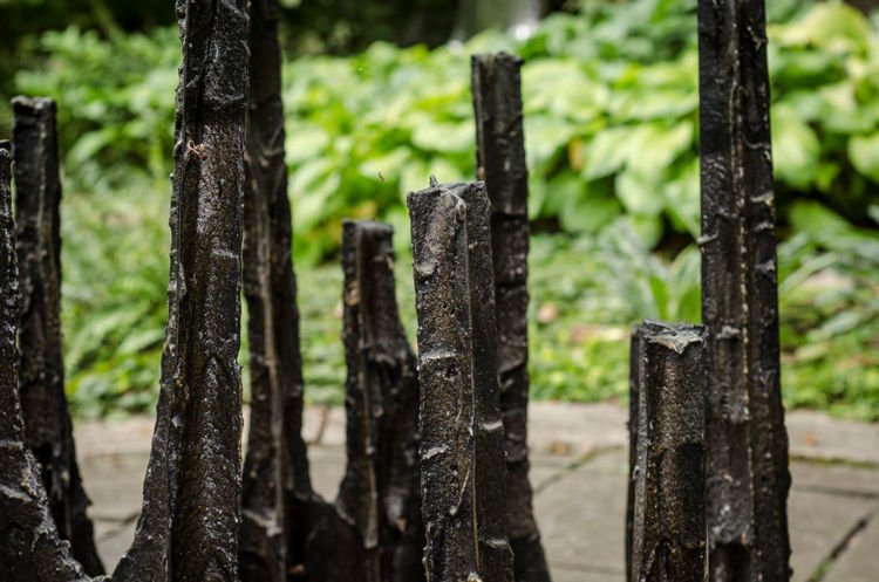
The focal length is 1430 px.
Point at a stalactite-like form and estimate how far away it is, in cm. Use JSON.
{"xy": [45, 322], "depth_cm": 131.3}
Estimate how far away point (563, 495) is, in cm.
187.0
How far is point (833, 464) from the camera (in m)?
1.93
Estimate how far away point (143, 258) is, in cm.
293.6
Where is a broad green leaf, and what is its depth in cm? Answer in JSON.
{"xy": [794, 148], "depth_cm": 288.9}
